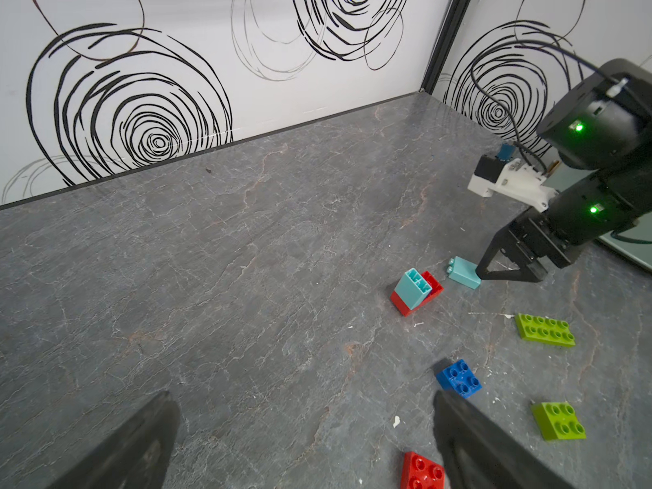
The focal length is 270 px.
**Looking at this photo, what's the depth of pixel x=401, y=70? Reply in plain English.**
765 millimetres, roughly.

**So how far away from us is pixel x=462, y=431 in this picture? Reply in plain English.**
Its depth is about 81 millimetres.

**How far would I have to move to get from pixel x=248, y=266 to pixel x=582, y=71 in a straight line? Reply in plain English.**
Roughly 760 millimetres.

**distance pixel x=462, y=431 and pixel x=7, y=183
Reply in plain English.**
Roughly 637 millimetres in a straight line.

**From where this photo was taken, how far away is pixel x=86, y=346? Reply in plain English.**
Looks like 286 millimetres.

